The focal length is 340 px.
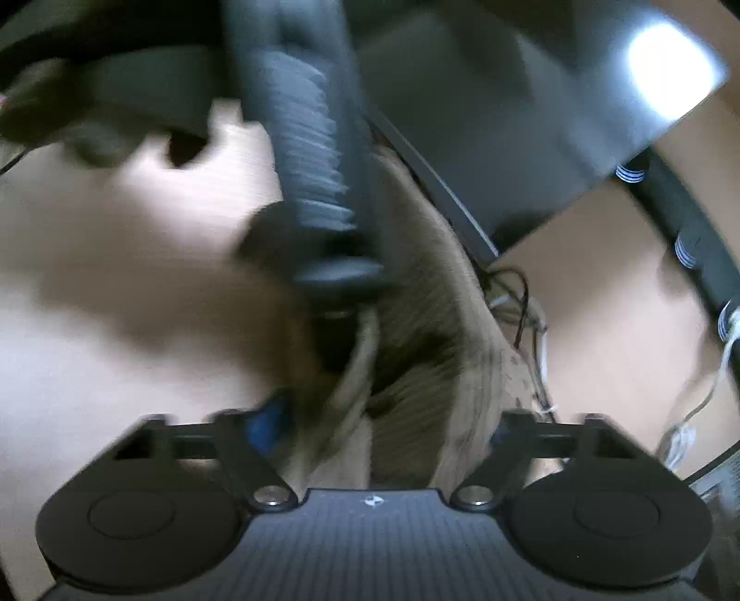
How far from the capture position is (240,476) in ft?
0.206

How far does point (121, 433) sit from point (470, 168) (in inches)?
14.12

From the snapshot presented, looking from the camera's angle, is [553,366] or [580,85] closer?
[580,85]

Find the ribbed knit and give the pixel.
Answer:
[416, 370]

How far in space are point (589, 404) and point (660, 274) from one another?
22.3cm

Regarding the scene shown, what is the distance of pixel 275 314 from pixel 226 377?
56 millimetres

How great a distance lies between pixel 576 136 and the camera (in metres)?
0.268

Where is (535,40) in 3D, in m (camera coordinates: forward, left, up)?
(0.278, -0.187, 0.325)

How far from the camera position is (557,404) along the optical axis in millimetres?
471

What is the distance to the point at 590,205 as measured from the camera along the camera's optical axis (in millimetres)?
433

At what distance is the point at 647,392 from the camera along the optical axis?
1.282ft

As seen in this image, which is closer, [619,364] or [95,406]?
[95,406]

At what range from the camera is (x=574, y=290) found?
45.7 cm

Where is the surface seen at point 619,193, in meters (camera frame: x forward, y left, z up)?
(0.406, -0.367, 0.186)

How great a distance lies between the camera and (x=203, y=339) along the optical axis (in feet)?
0.532

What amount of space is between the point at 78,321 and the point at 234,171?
203mm

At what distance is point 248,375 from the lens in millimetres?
170

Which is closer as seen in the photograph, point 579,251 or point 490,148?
point 490,148
